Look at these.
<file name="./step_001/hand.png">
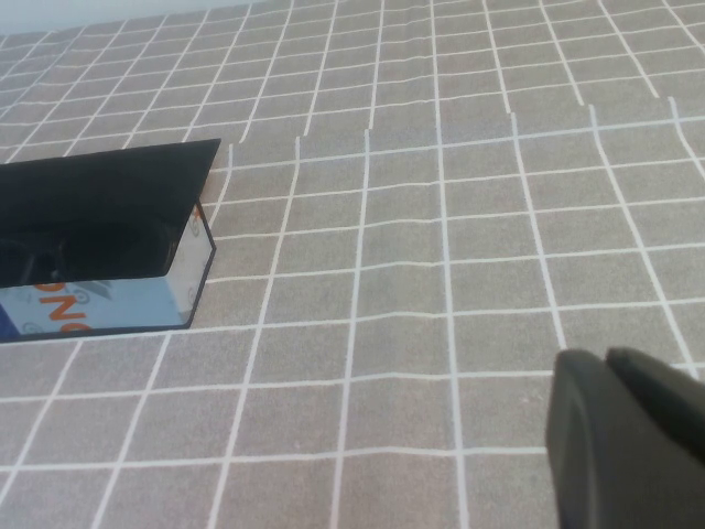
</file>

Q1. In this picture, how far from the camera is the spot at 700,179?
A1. About 0.383 meters

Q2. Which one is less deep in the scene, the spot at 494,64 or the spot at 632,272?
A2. The spot at 632,272

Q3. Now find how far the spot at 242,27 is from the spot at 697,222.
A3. About 0.501 meters

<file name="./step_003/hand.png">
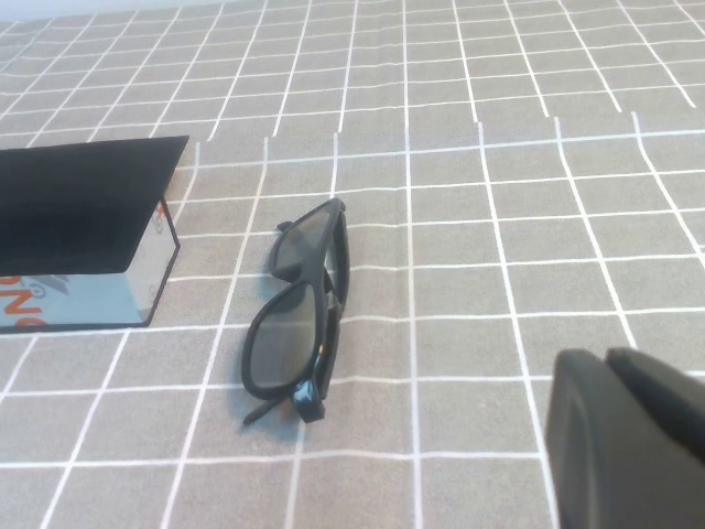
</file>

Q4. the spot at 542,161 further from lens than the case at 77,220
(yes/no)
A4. Yes

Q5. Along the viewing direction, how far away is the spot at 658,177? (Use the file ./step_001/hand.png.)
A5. About 0.389 meters

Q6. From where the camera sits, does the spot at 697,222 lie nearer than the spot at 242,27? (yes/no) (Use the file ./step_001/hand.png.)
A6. Yes

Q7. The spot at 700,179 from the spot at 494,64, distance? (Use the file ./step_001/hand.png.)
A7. About 0.209 meters

